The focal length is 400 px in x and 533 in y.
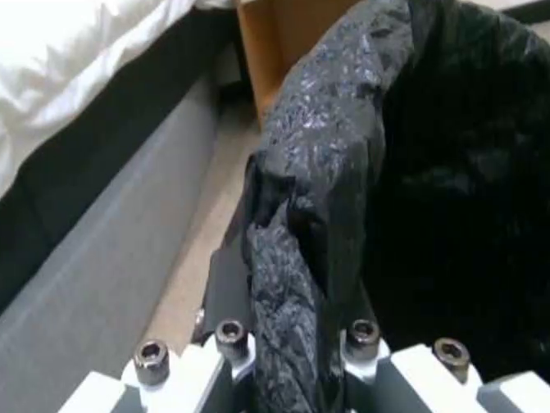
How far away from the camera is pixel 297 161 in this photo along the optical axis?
0.10 meters

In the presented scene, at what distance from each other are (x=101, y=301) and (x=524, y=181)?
553 millimetres

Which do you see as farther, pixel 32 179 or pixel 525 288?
pixel 32 179

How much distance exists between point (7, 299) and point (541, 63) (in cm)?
53.7

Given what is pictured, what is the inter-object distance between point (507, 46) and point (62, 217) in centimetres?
55.4

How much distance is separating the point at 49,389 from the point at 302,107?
52.3 cm

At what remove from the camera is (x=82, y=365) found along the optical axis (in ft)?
1.77

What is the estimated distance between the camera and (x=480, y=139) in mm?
193

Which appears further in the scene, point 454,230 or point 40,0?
point 40,0

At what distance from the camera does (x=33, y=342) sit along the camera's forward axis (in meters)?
0.47

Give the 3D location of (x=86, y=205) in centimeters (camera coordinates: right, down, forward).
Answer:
(-29.5, -0.1, 60.3)

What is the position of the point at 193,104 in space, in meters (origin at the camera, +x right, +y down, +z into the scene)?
(-0.210, -0.192, 1.014)

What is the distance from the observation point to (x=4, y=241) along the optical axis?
0.46 metres

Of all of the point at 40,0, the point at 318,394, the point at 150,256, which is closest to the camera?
the point at 318,394

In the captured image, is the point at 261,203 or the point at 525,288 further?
the point at 525,288

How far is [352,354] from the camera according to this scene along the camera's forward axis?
9.6 cm

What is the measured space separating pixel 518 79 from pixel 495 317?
0.296 feet

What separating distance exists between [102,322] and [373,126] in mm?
572

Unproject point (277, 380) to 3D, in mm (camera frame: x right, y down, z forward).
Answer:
(0, 28, 85)

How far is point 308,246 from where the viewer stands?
3.81 inches

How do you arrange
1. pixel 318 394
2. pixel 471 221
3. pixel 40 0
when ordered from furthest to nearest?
pixel 40 0
pixel 471 221
pixel 318 394

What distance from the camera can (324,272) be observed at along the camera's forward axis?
9.7 cm

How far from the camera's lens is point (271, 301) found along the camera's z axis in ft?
0.30
